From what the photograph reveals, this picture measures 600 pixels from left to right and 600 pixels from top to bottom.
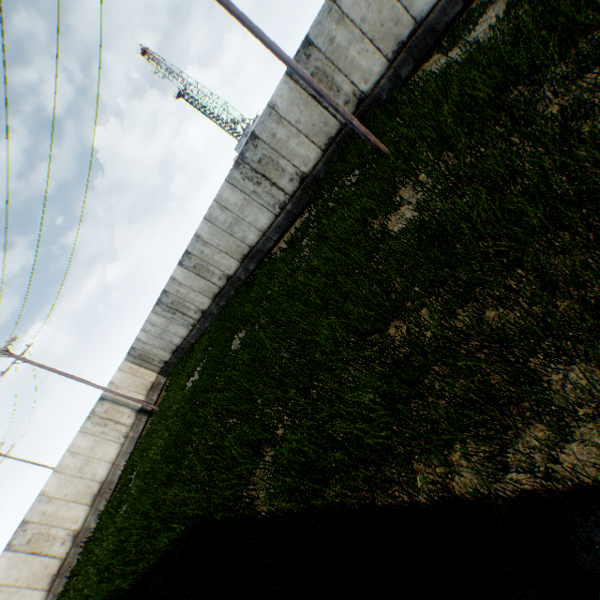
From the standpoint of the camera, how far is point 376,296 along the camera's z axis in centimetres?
528

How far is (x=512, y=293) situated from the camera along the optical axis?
134 inches

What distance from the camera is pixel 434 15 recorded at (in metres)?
9.71

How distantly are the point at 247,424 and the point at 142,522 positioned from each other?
602 cm

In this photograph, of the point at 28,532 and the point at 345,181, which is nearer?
the point at 345,181

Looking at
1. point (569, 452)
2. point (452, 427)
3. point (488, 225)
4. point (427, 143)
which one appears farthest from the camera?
point (427, 143)

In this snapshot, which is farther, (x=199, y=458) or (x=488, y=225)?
(x=199, y=458)

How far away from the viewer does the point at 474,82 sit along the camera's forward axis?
6000mm

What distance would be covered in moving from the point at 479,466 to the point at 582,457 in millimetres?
824

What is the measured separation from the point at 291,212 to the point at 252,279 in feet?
12.4

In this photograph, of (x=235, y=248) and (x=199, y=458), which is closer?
(x=199, y=458)

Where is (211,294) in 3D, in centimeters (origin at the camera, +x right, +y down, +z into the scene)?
(-552, -32, 1869)

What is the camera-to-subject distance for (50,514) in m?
16.9

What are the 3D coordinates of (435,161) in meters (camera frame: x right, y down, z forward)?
(2.75, -2.81, 6.09)

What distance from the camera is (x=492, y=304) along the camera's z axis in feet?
12.0

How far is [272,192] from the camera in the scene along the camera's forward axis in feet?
46.1

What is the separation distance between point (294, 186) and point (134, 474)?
54.2 feet

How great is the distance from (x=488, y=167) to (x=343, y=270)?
3.26 metres

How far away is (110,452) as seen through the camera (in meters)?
20.2

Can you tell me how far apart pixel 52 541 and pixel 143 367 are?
444 inches

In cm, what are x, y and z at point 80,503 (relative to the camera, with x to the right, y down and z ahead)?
(-1312, 1217, 1791)

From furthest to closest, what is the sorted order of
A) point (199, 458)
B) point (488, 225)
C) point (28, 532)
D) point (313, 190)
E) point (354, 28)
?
1. point (28, 532)
2. point (313, 190)
3. point (354, 28)
4. point (199, 458)
5. point (488, 225)

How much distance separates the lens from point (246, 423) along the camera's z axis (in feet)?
24.0
